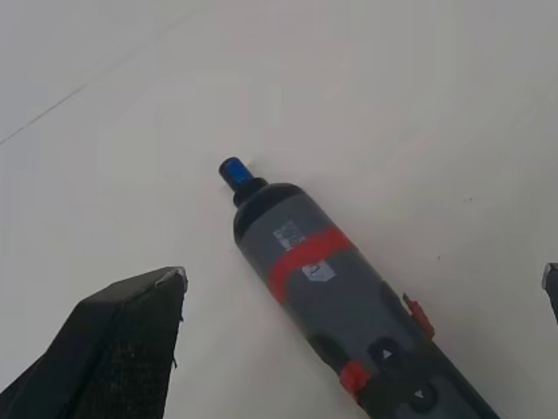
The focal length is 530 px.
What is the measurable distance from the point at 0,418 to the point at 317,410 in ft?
0.40

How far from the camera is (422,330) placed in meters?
0.16

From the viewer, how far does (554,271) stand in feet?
0.32

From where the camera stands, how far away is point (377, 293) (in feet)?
0.53

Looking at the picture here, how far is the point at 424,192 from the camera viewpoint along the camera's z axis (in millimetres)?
207

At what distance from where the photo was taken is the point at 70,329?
0.07m

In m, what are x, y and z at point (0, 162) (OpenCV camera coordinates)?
(-0.137, -0.023, 0.270)

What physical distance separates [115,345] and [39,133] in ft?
0.77

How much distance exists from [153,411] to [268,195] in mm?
112

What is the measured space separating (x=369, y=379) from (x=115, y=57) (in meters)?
0.23

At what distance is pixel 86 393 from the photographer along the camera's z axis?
0.209ft

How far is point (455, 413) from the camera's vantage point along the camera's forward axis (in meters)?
0.14

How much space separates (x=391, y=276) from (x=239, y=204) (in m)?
0.06

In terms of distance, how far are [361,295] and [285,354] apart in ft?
0.13

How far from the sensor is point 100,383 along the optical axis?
67 mm

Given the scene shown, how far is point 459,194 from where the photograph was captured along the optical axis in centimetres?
20.3

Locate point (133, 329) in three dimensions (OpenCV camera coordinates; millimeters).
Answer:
(-21, 18, 77)

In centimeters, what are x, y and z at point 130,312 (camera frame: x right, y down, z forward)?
(-2.1, 1.5, 7.7)
